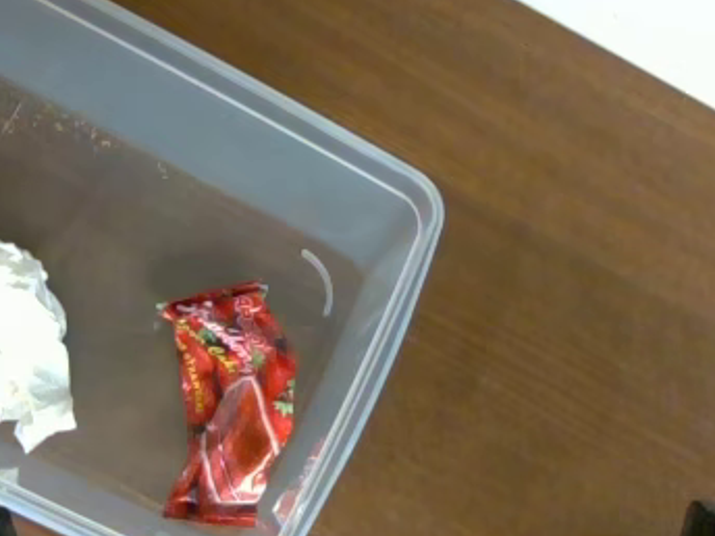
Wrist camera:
[INFO] the spot at (377, 433) depth from viewpoint: 35.3 centimeters
[INFO] the spot at (707, 468) depth from viewpoint: 38.7 centimeters
[INFO] the spot at (262, 237) depth from viewpoint: 37.1 centimeters
[INFO] the spot at (289, 221) depth from viewpoint: 37.2 centimeters
[INFO] the spot at (161, 331) depth from viewpoint: 34.6 centimeters
[INFO] the spot at (96, 200) depth from viewpoint: 35.8 centimeters
